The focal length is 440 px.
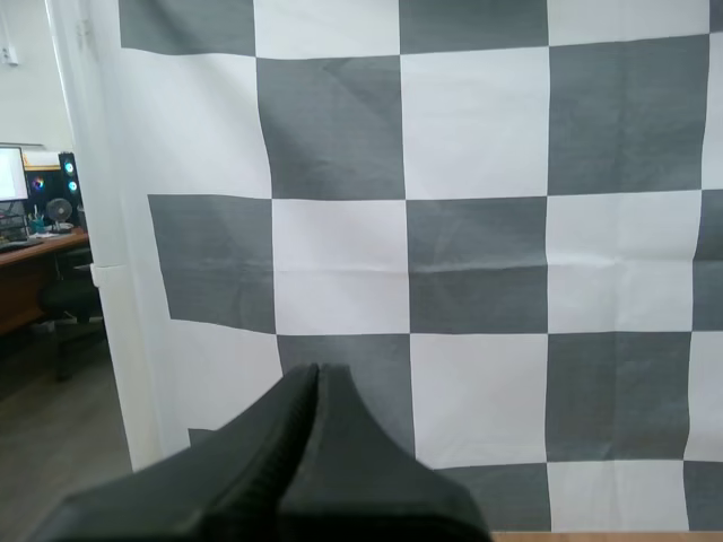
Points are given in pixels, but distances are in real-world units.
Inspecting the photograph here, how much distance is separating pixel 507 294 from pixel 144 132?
1.486 ft

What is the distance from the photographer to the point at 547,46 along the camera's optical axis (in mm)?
458

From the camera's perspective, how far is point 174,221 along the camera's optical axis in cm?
51.7

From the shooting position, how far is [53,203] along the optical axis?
10.795ft

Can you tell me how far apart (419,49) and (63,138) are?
12.801ft

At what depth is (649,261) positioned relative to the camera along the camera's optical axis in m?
0.48

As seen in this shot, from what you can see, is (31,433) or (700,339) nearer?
(700,339)

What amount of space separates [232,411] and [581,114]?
1.776ft

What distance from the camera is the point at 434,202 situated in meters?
0.49

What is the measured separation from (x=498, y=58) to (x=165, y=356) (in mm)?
537

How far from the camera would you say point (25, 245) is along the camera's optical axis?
275.0 centimetres

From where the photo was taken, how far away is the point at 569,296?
1.619 ft

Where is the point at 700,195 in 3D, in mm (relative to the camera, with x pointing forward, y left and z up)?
(458, -350, 78)

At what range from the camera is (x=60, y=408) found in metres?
2.19

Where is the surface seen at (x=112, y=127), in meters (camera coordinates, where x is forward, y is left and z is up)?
(0.500, 0.295, 0.165)

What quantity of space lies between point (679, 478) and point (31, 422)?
2.57 metres

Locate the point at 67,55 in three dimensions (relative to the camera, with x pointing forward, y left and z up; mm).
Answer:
(467, 325, 230)

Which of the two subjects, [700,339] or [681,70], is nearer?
[681,70]

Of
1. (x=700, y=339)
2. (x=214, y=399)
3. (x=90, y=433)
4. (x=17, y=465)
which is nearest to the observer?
(x=700, y=339)

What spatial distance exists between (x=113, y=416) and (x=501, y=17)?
2352mm

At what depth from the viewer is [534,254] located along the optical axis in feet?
1.61

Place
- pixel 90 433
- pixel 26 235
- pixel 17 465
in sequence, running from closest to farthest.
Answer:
pixel 17 465, pixel 90 433, pixel 26 235

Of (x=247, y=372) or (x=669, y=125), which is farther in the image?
(x=247, y=372)
